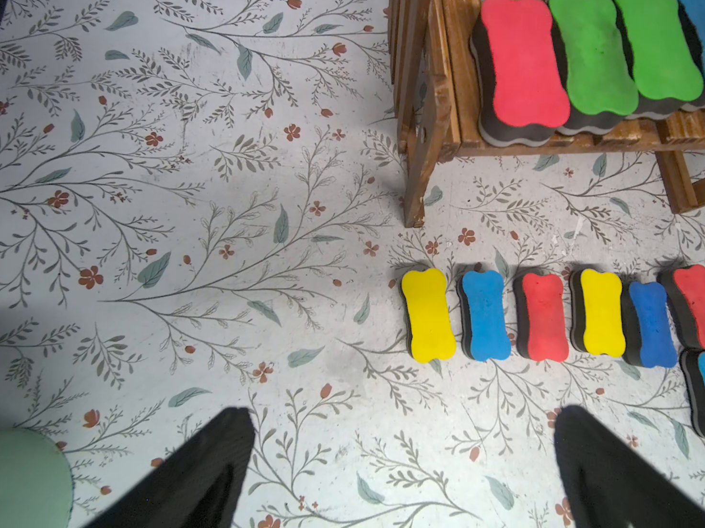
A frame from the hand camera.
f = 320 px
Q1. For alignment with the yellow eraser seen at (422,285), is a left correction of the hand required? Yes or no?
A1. No.

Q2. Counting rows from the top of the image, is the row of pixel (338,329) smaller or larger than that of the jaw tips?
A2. Smaller.

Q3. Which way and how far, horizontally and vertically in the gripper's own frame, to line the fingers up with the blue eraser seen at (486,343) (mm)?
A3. 74 millimeters right, 107 millimeters down.

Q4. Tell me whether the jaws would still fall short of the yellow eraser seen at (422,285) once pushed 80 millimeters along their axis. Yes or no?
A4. Yes.

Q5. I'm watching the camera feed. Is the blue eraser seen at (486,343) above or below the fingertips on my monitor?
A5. Above.

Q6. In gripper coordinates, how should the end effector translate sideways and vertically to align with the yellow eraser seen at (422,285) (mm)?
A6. 21 millimeters right, 70 millimeters down.

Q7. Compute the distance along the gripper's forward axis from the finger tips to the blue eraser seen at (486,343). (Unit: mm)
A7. 143 millimeters.

